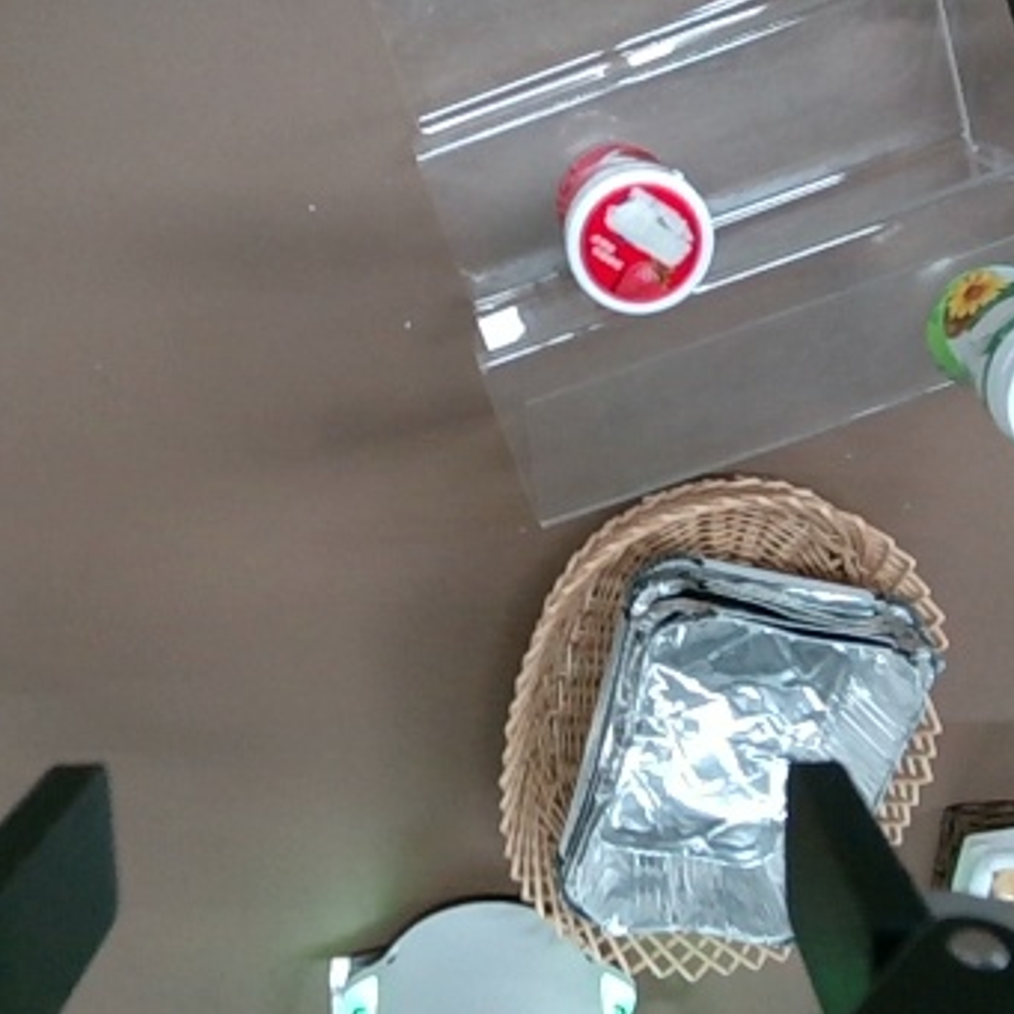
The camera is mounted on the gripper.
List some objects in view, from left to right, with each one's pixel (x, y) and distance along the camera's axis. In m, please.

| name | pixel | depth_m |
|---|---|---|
| white plastic jar | [637, 233] | 0.414 |
| foil-wrapped package | [721, 676] | 0.565 |
| round wicker basket | [771, 524] | 0.619 |

